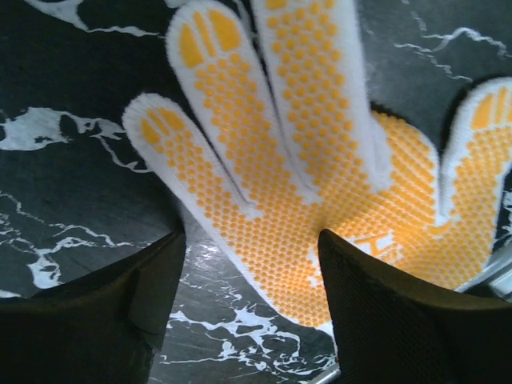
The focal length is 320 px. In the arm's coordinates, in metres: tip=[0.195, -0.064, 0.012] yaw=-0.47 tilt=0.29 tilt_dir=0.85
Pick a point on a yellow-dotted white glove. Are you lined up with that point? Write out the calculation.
Yellow-dotted white glove: at (298, 160)
Going straight down, the gripper lands at: (251, 236)
Offset right in the image ≈ 0.019 m
Offset up in the image ≈ 0.042 m
Image right, in the arm's axes = (cos(yaw), sin(yaw)) = (cos(-0.47), sin(-0.47)) = (0.892, -0.453)
Image up, in the arm's axes = (-sin(yaw), cos(yaw)) = (0.453, 0.892)
Move = offset right × image right + offset up × image up = 0.019 × (0.892, -0.453) + 0.042 × (0.453, 0.892) = (0.036, 0.029) m
Target = tip + move = (0.195, -0.064) + (0.036, 0.029) = (0.231, -0.035) m
Distance to move = √(0.036² + 0.029²) = 0.046 m
Lined up (within 0.02 m)? 0.046 ≥ 0.02, so no
